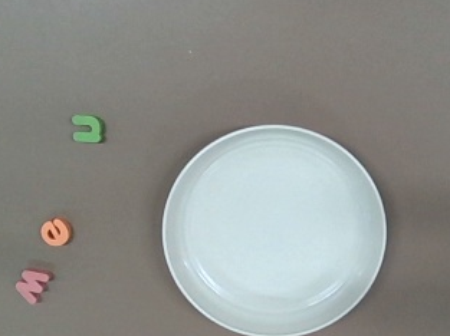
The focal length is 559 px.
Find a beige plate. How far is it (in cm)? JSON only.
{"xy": [273, 231], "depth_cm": 51.2}
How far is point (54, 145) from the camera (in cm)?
49.7
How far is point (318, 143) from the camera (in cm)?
47.7
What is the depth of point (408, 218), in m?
0.51
